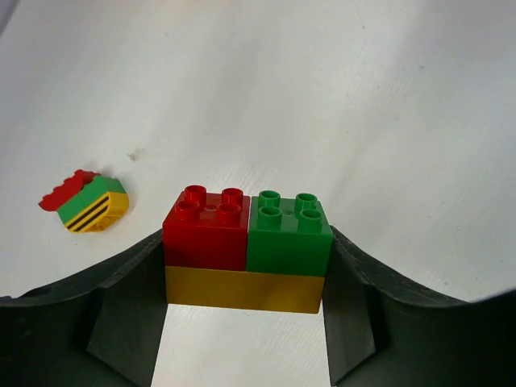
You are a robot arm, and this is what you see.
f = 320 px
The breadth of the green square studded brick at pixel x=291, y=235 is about 1.2 inches.
